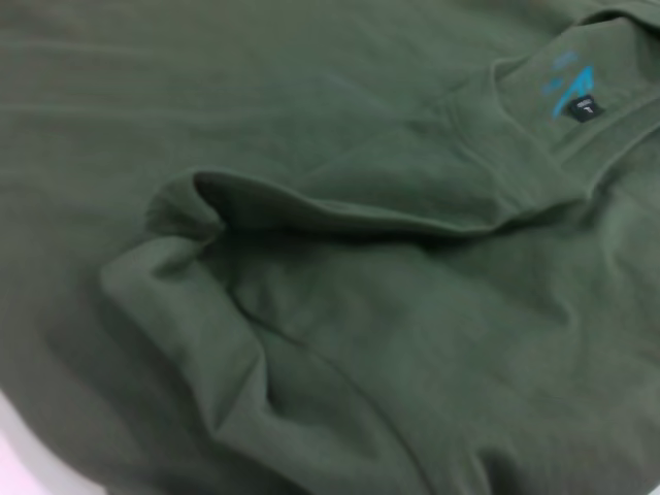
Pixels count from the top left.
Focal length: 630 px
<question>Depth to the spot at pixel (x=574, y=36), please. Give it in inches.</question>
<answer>About 13.8 in.</answer>
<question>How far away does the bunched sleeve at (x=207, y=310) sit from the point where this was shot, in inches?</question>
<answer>It's roughly 9.4 in from the lens.</answer>
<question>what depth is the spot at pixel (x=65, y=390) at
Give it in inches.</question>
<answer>Looks like 9.1 in.</answer>
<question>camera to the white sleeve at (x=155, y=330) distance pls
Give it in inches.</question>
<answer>This photo doesn't show any white sleeve.</answer>
